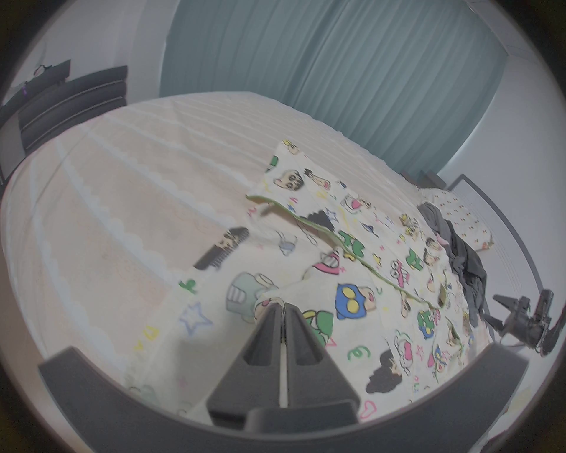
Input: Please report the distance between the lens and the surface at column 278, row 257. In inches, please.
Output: Looks like 5.9 in.
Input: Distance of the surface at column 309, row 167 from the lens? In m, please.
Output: That's 0.312 m.
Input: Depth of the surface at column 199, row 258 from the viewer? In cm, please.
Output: The surface at column 199, row 258 sits about 11.8 cm away.
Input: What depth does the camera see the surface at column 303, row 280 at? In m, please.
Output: Around 0.138 m.
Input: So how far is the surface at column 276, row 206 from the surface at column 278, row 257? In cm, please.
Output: Around 7.3 cm.
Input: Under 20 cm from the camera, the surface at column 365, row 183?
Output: Nope.
